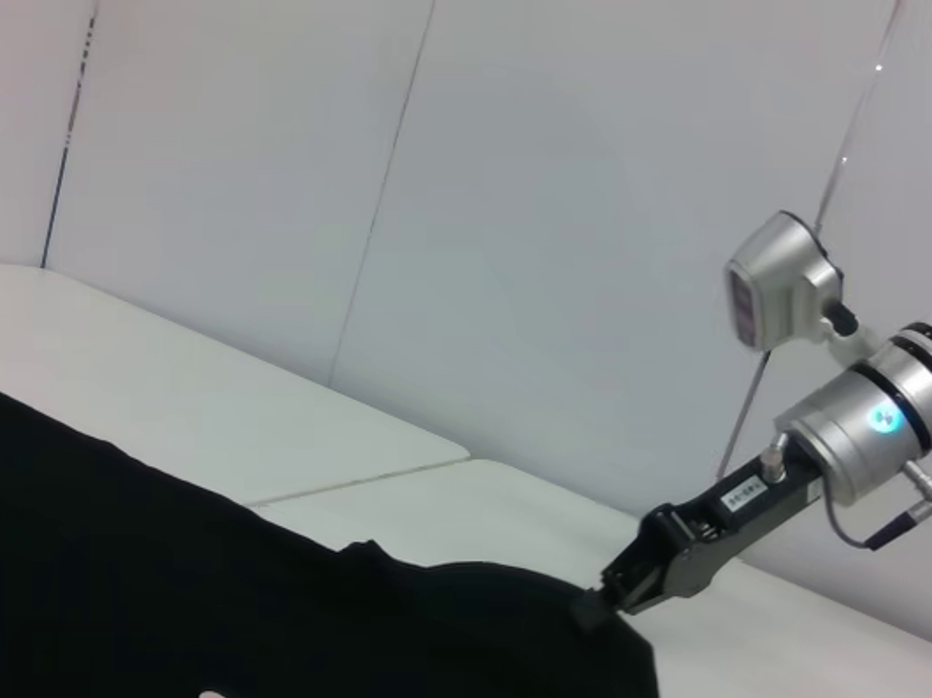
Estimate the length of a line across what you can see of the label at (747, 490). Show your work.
Physical size ≈ 2.2 cm
Edges: (727, 506), (762, 480)
Size in pixels = √((762 − 727)² + (506 − 480)²) = 44 px
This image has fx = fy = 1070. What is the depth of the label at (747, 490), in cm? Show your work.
Distance = focal length × physical size ÷ size in pixels = 1070 × 2.2 ÷ 44 = 53.5 cm
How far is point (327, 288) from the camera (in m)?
1.030
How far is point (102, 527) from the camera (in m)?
0.563
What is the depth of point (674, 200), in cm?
86.4
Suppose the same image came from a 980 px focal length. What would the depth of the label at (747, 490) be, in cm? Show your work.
Distance = focal length × physical size ÷ size in pixels = 980 × 2.2 ÷ 44 = 49.0 cm
